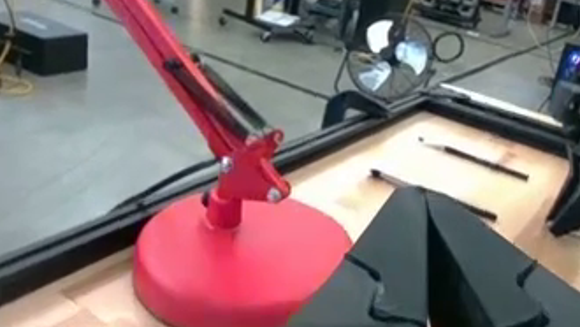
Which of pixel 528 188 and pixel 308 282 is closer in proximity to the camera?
pixel 308 282

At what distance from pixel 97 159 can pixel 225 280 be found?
1725 mm

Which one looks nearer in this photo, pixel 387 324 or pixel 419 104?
pixel 387 324

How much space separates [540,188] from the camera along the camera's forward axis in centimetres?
43.8

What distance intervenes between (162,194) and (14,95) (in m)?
2.094

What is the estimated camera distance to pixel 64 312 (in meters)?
0.299

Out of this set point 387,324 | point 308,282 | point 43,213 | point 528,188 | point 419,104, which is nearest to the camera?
point 387,324

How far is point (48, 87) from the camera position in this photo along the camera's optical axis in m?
2.346

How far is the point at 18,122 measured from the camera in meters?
2.085

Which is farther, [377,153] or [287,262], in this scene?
[377,153]

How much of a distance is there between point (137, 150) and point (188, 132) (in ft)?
0.665

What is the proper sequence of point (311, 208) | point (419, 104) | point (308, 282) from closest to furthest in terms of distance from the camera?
point (308, 282) → point (311, 208) → point (419, 104)

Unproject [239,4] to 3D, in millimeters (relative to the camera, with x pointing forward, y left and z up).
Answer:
(3558, 302, 991)

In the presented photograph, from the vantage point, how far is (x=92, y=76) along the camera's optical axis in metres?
2.465

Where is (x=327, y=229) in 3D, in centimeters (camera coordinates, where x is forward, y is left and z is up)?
(35.1, -2.4, -4.0)

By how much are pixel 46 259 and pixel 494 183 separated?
0.311 meters

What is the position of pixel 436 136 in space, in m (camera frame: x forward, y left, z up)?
(0.501, -0.133, 0.024)

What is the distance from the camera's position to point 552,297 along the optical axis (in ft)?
0.208

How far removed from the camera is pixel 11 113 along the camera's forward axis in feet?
7.031

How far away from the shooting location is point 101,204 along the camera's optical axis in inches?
68.40

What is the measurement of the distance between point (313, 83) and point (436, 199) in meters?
2.553

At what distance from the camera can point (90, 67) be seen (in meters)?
2.534

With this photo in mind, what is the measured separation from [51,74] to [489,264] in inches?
103.44
